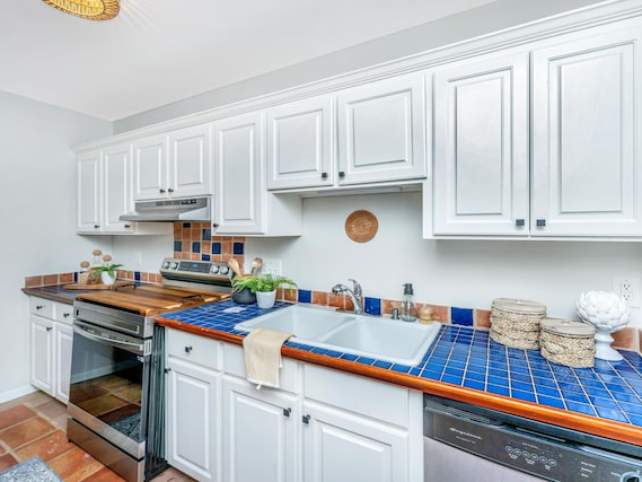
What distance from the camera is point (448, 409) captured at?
1044mm

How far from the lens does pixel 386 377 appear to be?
1116mm

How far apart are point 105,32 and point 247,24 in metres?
0.82

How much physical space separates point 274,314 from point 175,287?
1213 millimetres

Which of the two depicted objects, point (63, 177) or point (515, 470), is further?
point (63, 177)

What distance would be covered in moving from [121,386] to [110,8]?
198 cm

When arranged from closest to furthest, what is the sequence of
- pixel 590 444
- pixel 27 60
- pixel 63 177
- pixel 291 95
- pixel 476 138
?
1. pixel 590 444
2. pixel 476 138
3. pixel 291 95
4. pixel 27 60
5. pixel 63 177

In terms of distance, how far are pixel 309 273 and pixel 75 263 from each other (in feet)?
7.77

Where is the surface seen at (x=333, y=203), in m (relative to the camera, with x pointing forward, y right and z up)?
(2.04, 0.08, 0.23)

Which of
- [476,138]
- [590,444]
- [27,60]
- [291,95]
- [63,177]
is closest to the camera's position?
[590,444]

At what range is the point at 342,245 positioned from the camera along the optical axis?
2.00m

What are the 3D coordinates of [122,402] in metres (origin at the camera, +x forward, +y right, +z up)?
(1.83, -1.12, -0.91)

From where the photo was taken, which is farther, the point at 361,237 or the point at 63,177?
the point at 63,177

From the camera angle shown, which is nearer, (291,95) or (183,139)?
(291,95)

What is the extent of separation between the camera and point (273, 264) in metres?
2.26

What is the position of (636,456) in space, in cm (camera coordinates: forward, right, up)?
(83, 80, -54)

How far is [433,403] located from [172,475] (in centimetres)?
164

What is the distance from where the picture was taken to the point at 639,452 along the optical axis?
32.4 inches

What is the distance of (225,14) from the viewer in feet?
5.56

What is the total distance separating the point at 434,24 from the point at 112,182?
2585 mm

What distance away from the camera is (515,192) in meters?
1.26

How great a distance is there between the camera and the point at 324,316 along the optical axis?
192 centimetres

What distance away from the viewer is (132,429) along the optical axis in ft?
5.82
